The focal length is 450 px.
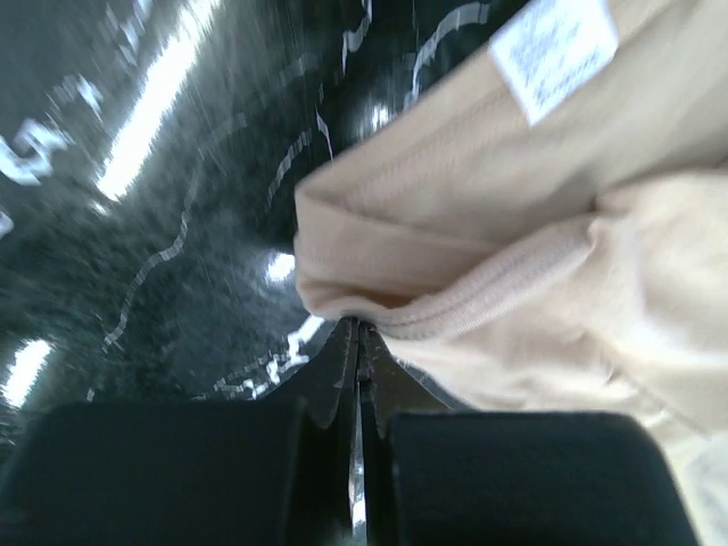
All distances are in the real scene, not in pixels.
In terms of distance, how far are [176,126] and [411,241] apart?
0.081 metres

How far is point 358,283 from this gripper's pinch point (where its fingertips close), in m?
0.018

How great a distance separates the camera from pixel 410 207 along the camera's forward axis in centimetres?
14.7

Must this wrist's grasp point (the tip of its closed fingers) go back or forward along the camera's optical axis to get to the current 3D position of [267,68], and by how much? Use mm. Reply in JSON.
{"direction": "back", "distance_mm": 23}

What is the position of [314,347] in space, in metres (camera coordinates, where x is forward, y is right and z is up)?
(0.182, -0.021, -0.029)

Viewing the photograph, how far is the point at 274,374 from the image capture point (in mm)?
187

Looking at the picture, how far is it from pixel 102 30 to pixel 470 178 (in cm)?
11.2

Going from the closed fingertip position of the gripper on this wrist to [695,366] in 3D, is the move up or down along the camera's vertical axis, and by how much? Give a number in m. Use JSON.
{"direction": "down", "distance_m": 0.021}

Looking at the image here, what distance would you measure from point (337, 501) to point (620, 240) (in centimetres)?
13.6

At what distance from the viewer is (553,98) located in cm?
13.2

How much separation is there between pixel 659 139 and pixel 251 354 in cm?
16.6

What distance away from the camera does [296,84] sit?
129mm

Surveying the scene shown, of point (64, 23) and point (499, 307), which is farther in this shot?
point (499, 307)

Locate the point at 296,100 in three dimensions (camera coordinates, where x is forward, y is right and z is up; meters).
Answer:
(0.132, -0.021, 0.053)

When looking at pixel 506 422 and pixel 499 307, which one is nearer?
pixel 506 422

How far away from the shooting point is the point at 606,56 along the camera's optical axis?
12.7 centimetres

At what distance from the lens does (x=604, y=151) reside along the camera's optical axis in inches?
5.67

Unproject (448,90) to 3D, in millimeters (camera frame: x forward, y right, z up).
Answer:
(131, 25, 56)

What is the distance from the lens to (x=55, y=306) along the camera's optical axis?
15.6cm

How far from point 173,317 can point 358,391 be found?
0.332ft

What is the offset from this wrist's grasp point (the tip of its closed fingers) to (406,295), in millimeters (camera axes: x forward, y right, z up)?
(10, 17, 13)

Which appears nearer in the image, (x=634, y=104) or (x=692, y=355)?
(x=634, y=104)

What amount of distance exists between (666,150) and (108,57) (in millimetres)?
174

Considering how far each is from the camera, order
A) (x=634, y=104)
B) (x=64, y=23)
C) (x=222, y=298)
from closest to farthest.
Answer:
(x=64, y=23) < (x=634, y=104) < (x=222, y=298)

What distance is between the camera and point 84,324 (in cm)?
16.1

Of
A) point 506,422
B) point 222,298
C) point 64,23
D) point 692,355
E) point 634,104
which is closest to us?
point 506,422

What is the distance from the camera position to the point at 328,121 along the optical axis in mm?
136
